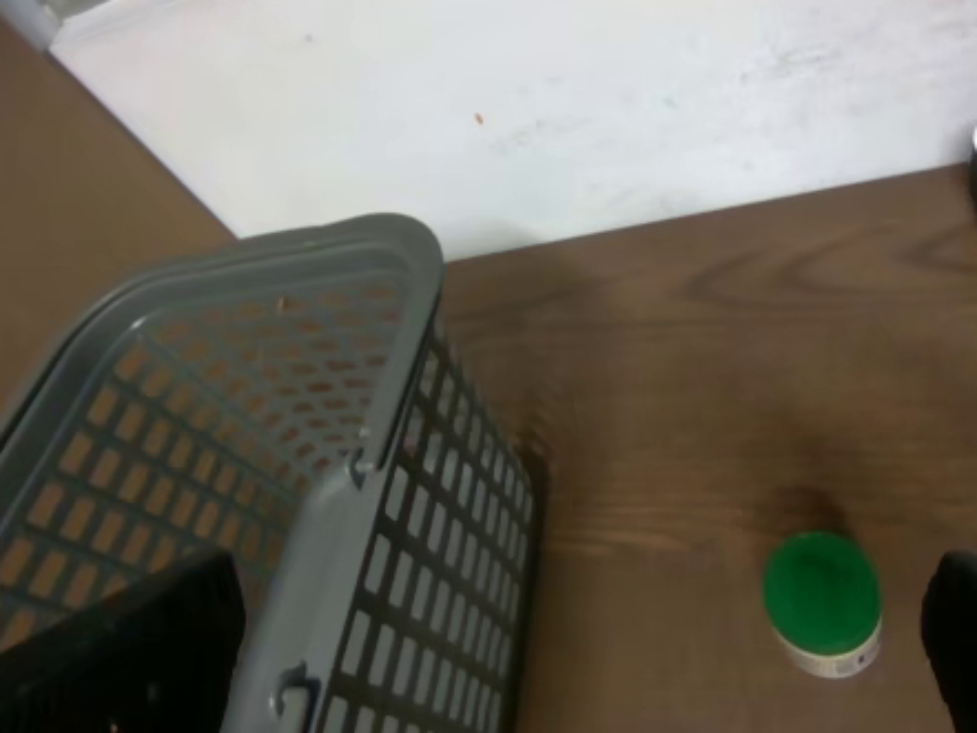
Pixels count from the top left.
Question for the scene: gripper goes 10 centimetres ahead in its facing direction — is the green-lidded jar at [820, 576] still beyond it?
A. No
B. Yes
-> B.
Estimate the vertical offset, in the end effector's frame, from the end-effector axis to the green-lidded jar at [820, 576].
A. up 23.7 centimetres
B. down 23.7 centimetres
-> B.
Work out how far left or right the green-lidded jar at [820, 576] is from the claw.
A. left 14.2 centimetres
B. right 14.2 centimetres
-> B.
